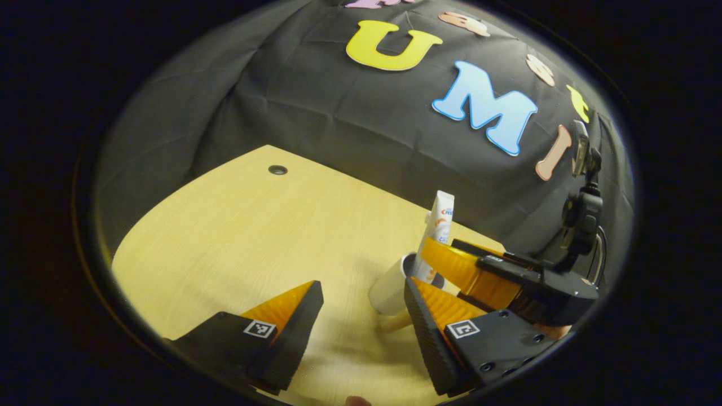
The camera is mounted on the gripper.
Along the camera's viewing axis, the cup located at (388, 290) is 24.3 cm out.
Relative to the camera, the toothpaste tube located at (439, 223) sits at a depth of 19.0 cm.
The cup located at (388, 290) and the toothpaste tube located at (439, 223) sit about 14.1 cm from each other.
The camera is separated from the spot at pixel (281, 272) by 26.1 cm.
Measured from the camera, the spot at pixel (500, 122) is 45.3 cm away.
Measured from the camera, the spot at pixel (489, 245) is 63.0 cm away.
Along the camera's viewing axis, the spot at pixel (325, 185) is 55.3 cm out.
